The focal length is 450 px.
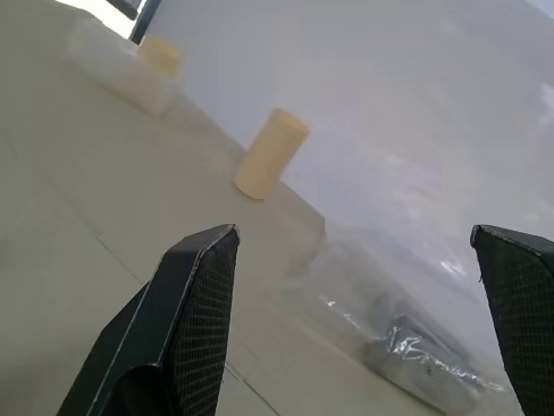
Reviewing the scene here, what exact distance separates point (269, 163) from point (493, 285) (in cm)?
51.7

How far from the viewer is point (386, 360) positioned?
0.42m

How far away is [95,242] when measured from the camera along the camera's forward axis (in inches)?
14.00

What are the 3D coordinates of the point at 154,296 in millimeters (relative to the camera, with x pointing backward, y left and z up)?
(-69, 19, -13)

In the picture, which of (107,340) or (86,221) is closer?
(107,340)

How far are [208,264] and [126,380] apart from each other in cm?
2.6

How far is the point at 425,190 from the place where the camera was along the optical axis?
2.562 feet

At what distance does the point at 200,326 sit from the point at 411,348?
403 millimetres

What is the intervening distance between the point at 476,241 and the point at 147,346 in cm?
7.5

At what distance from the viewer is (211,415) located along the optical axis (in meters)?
0.08

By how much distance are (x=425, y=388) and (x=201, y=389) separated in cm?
41.1

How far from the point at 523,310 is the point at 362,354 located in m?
0.37

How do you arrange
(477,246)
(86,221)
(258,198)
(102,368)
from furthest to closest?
1. (258,198)
2. (86,221)
3. (477,246)
4. (102,368)

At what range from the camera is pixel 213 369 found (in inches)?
3.09

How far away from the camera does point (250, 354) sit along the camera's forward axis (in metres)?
0.36

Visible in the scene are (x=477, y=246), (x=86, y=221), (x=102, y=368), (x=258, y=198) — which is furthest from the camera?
(x=258, y=198)

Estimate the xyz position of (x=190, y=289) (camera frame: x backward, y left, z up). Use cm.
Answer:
(-7.0, 1.4, -1.3)

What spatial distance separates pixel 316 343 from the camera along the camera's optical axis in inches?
16.85

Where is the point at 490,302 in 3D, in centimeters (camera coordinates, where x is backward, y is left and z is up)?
(-9.2, -4.5, -2.0)

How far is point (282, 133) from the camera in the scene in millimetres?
585

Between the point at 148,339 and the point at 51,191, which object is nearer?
the point at 148,339

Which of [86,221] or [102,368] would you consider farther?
[86,221]

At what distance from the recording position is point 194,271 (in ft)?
0.24
